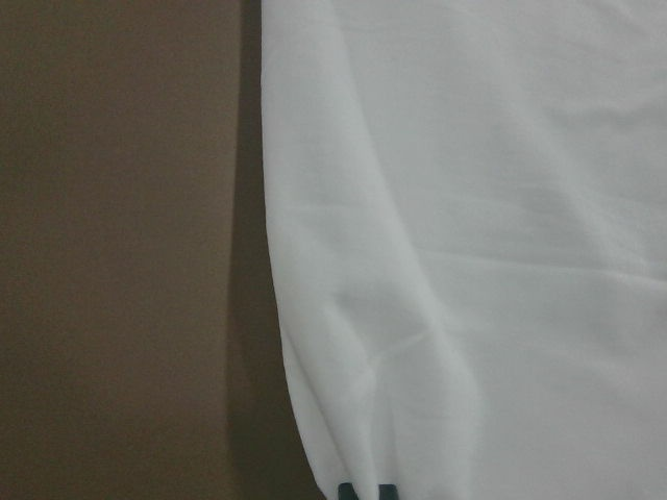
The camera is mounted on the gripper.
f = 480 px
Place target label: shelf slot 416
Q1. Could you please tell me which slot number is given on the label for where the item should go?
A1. The label gives slot number 416.

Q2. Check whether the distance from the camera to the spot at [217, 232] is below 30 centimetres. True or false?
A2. true

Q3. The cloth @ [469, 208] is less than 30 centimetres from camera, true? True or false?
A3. true

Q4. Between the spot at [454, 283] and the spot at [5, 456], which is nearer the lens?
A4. the spot at [5, 456]

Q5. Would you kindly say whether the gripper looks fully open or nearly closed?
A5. Nearly closed

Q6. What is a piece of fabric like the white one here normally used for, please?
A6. Covering or wiping things

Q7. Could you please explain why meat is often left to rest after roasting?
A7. Resting lets the juices settle back through the meat, so it stays moist when carved.

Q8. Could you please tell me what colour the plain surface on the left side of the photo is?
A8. Brown

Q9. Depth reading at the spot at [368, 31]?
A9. roughly 22.1 centimetres

